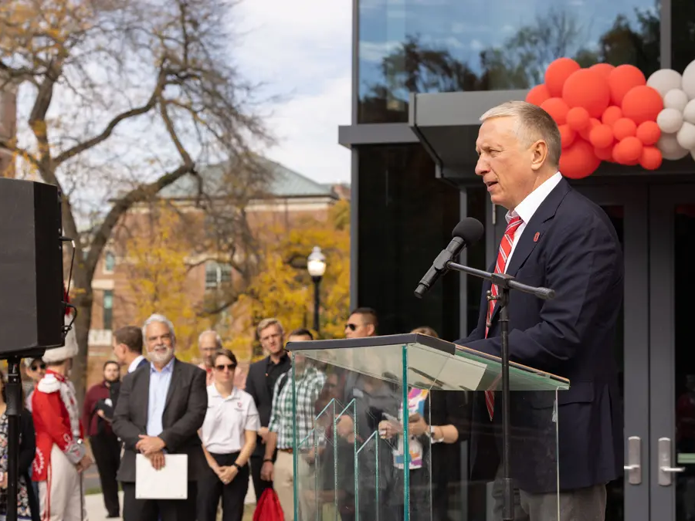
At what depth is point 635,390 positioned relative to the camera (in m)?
8.28

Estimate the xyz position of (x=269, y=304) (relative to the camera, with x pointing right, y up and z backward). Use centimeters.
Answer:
(-233, -131, -3731)

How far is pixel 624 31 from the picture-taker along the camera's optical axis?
9918 mm

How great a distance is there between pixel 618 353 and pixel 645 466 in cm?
81

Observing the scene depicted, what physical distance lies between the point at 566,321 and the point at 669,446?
16.0ft

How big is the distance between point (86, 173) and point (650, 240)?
19478 millimetres

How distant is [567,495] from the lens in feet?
12.1

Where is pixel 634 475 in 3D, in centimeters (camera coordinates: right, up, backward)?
(183, -137, -804)

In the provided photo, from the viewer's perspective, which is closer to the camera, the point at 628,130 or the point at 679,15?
the point at 628,130

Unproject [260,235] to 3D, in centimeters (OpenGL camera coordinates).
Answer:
(-249, 71, -3599)

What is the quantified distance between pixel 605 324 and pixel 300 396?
960mm

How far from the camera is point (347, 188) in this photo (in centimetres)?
7101

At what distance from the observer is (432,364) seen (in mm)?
3450

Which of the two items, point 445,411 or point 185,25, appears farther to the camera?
point 185,25

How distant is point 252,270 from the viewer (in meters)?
28.0

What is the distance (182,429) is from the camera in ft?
31.8

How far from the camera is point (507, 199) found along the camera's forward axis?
12.9 ft

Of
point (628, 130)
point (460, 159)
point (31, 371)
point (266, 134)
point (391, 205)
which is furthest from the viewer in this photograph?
point (266, 134)

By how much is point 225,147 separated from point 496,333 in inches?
904

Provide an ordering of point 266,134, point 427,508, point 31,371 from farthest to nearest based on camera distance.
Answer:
point 266,134
point 31,371
point 427,508

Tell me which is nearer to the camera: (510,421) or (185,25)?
(510,421)

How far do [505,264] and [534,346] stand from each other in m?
0.35

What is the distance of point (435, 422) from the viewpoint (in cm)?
361
